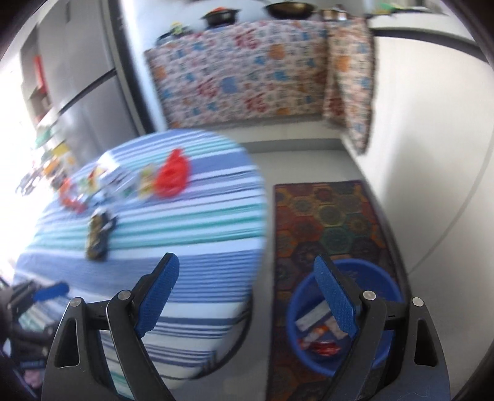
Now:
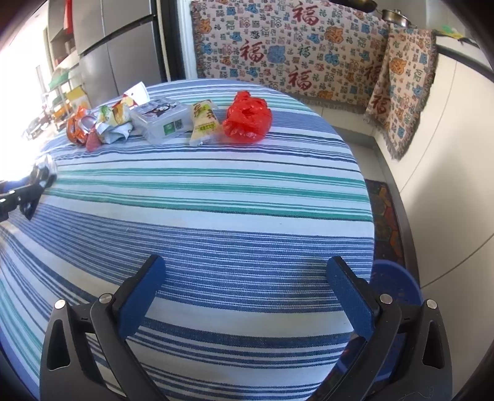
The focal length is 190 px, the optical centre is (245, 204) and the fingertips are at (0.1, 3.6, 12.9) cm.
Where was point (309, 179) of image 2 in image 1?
[213, 213]
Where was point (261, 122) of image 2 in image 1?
[179, 178]
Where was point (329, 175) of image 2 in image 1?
[229, 207]
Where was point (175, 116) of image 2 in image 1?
[129, 183]
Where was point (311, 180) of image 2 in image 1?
[214, 213]
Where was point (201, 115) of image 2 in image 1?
[143, 180]
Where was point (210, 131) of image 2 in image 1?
[151, 190]
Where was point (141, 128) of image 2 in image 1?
[110, 194]
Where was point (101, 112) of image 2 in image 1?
[82, 185]
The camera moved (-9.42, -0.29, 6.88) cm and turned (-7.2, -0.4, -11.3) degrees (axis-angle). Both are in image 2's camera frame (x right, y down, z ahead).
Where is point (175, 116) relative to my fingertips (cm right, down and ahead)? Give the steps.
In image 1: (129, 183)
Lens distortion: too large to triangulate
Depth ~ 18.4 cm
Right of the camera ~ -7.7 cm
Down from the camera ~ -9.7 cm
Offset = (right, down, depth) - fingertips = (-7.7, -9.7, 18.4) - (0.1, 3.6, 12.9) = (-7.8, -13.3, 5.5) cm
Is that point where the fingertips would close? no
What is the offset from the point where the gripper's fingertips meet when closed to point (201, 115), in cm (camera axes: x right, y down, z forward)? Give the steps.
In image 1: (143, 180)
Lens distortion: too large to triangulate
Depth ~ 18.7 cm
Right of the camera ~ -4.8 cm
Down from the camera ~ -9.6 cm
Offset = (right, down, depth) - fingertips = (-4.8, -9.6, 18.7) - (0.1, 3.6, 12.9) = (-4.9, -13.2, 5.8) cm
Is that point where the fingertips would close? no
